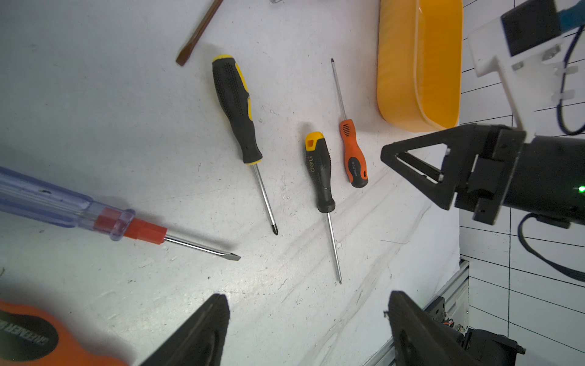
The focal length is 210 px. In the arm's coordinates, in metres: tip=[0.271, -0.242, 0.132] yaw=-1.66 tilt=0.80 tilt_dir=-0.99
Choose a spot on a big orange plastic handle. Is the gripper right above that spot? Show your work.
Big orange plastic handle: at (82, 352)
Where the gripper would land: (221, 242)
Gap right in the picture ≈ -0.085 m
Gap up in the picture ≈ -0.044 m
Picture right, in the arm's axes = (cos(yaw), sin(yaw)) = (cos(-1.66), sin(-1.66)) = (-0.089, -0.996)
Picture up, in the arm's axes = (-sin(yaw), cos(yaw)) = (0.996, -0.089)
Move = gap right × picture right + gap up × picture up = -0.085 × (-0.089, -0.996) + (-0.044) × (0.996, -0.089) = (-0.036, 0.089) m
Target = tip + move = (0.271, -0.242) + (-0.036, 0.089) = (0.235, -0.153) m
Distance to move = √((-0.036)² + 0.089²) = 0.096 m
Lined up (within 0.02 m)? 0.096 ≥ 0.02, so no
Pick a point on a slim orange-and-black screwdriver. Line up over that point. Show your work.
Slim orange-and-black screwdriver: at (348, 133)
Where the gripper would land: (221, 242)
Gap right in the picture ≈ 0.150 m
Gap up in the picture ≈ 0.108 m
Picture right, in the arm's axes = (cos(yaw), sin(yaw)) = (cos(-1.66), sin(-1.66)) = (-0.089, -0.996)
Picture up, in the arm's axes = (-sin(yaw), cos(yaw)) = (0.996, -0.089)
Move = gap right × picture right + gap up × picture up = 0.150 × (-0.089, -0.996) + 0.108 × (0.996, -0.089) = (0.094, -0.159) m
Target = tip + move = (0.271, -0.242) + (0.094, -0.159) = (0.365, -0.401) m
Distance to move = √(0.094² + (-0.159)²) = 0.185 m
Lined up before the move (within 0.02 m)? 0.185 ≥ 0.02, so no
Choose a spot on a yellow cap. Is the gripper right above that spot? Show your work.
Yellow cap: at (314, 140)
Where the gripper would land: (221, 242)
Gap right in the picture ≈ 0.088 m
Gap up in the picture ≈ 0.092 m
Picture right, in the arm's axes = (cos(yaw), sin(yaw)) = (cos(-1.66), sin(-1.66)) = (-0.089, -0.996)
Picture up, in the arm's axes = (-sin(yaw), cos(yaw)) = (0.996, -0.089)
Move = gap right × picture right + gap up × picture up = 0.088 × (-0.089, -0.996) + 0.092 × (0.996, -0.089) = (0.084, -0.096) m
Target = tip + move = (0.271, -0.242) + (0.084, -0.096) = (0.355, -0.338) m
Distance to move = √(0.084² + (-0.096)²) = 0.128 m
Lined up (within 0.02 m)? 0.128 ≥ 0.02, so no
